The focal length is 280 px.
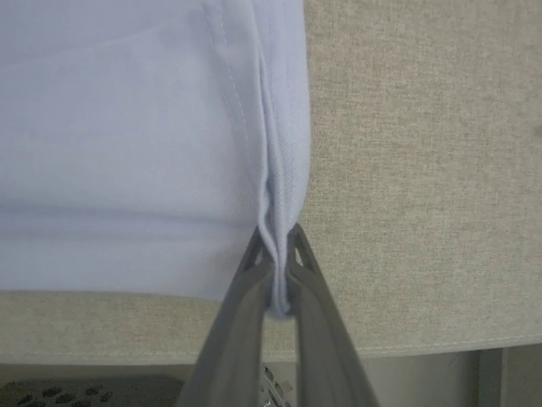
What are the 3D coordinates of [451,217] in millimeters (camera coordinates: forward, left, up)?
(142, -92, -7)

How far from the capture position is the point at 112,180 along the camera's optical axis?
0.12 meters

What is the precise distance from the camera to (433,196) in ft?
0.46

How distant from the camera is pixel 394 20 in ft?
0.43

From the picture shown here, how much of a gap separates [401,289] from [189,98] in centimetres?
13.6

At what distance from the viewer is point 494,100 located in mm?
142

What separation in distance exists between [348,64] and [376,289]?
0.11m

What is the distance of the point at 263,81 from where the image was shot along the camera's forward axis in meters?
0.11

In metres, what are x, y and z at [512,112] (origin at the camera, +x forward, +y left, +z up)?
(0.144, -0.127, 0.048)

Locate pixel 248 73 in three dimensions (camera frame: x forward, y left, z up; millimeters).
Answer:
(112, 9, 52)

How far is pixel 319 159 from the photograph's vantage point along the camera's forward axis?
0.428 ft

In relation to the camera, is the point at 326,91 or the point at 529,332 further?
the point at 529,332

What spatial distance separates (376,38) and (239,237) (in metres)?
0.11

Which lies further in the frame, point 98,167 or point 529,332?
point 529,332

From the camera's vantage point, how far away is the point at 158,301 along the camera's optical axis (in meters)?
0.13

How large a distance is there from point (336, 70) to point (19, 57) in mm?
138

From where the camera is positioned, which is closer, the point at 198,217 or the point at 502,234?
the point at 198,217

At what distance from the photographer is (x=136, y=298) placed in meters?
0.13

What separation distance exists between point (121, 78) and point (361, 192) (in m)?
0.12

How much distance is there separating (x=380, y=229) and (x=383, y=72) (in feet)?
0.25

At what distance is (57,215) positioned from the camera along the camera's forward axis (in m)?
0.12
